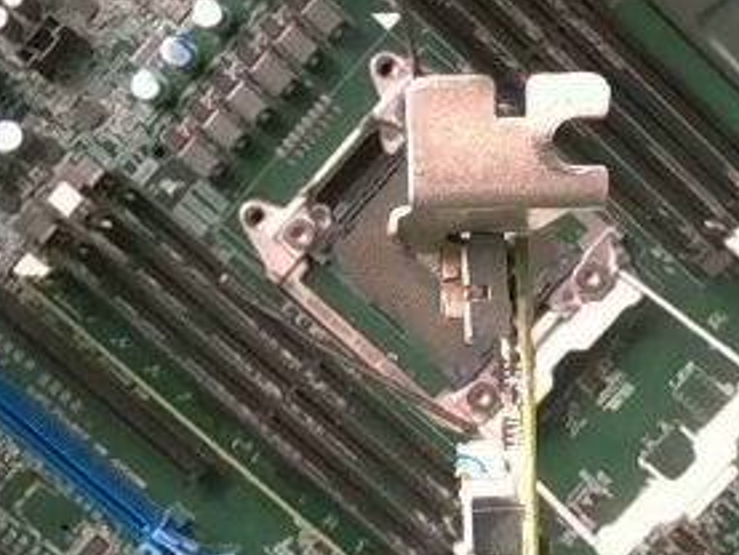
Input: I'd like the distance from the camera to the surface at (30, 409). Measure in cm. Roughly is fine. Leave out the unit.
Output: 31
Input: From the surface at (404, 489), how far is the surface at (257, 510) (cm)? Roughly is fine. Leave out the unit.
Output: 4
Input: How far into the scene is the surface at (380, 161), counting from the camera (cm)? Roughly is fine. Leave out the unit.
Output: 30
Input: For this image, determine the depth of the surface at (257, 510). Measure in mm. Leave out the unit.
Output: 309
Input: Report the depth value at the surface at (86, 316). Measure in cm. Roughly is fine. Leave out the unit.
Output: 29
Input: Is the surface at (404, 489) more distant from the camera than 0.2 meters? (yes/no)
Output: Yes.
